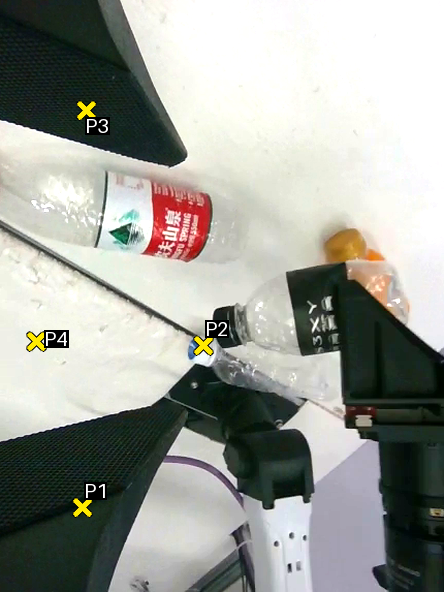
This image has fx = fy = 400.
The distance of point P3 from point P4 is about 35.6 cm.
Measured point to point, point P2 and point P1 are 36.0 cm apart.
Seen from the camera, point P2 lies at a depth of 44.0 cm.
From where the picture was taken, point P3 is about 10.8 cm away.
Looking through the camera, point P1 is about 8.0 cm away.
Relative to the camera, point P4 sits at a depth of 41.3 cm.
